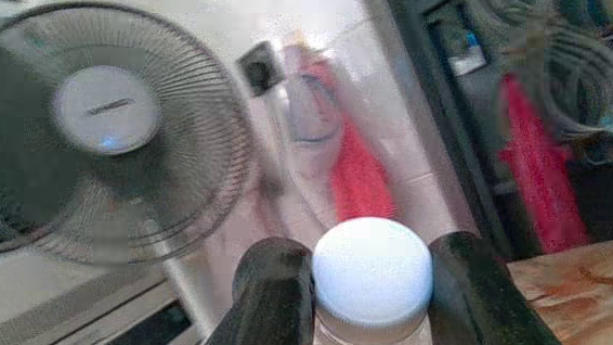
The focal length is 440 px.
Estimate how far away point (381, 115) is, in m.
0.863
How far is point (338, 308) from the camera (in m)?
0.091
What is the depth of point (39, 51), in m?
0.547
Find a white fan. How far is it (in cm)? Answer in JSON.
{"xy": [109, 141], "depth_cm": 56.5}
